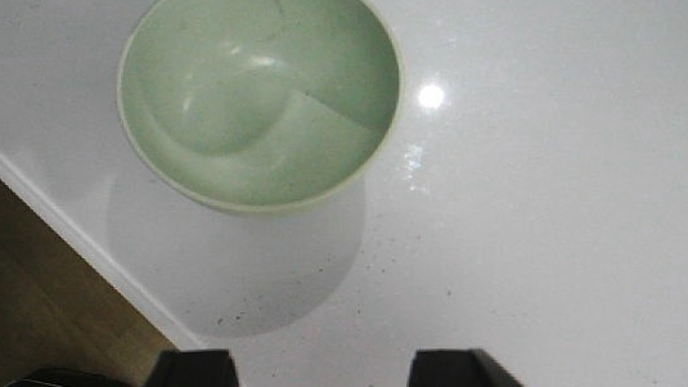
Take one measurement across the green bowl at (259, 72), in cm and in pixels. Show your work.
Physical span ≈ 12.9 cm
Edges: (118, 86), (398, 86)
Apparent span = 398 − 118 = 280 px
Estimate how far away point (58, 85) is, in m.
0.364
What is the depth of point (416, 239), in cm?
33.3
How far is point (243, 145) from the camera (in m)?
0.341
